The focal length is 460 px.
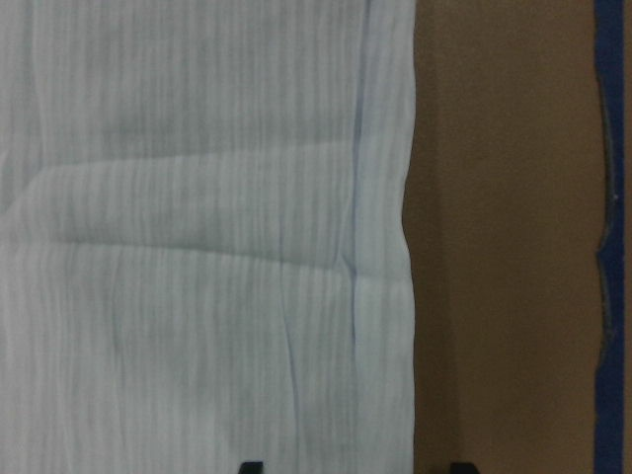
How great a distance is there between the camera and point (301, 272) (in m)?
0.156

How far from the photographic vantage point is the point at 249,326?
15.8cm

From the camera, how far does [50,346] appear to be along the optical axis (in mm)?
159

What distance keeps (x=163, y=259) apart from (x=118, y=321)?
0.088 feet

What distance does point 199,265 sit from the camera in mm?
158

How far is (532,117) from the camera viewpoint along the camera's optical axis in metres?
0.154

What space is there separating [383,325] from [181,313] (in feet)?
0.228

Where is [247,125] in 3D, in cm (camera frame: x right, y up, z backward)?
(-2.4, 3.7, -15.6)

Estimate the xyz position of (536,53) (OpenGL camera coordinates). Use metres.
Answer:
(0.074, 0.061, -0.154)

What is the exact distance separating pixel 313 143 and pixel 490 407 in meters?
0.109

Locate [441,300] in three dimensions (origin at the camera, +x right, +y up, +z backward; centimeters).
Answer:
(4.3, -2.2, -15.7)

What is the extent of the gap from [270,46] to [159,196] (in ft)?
0.207

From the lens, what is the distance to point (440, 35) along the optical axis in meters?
0.154

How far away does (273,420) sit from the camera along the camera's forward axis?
6.20 inches

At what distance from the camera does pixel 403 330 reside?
15.3cm

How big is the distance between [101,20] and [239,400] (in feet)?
0.456

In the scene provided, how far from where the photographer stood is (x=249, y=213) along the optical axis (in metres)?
0.157

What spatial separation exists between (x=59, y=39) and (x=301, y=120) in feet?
0.290
